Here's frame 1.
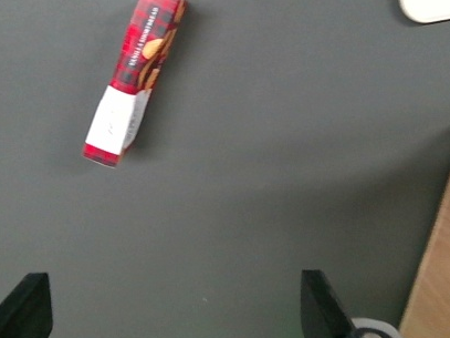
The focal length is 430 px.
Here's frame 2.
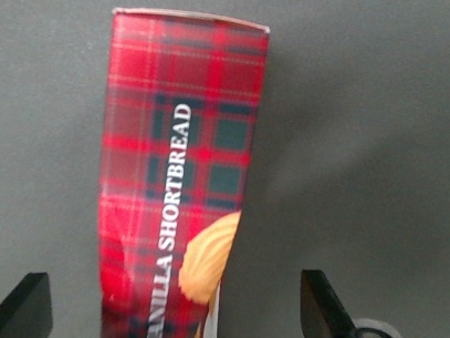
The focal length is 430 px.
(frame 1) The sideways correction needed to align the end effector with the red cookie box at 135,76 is 0.061 m to the left.
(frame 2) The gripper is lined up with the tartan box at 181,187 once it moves 0.006 m to the right and 0.046 m up.
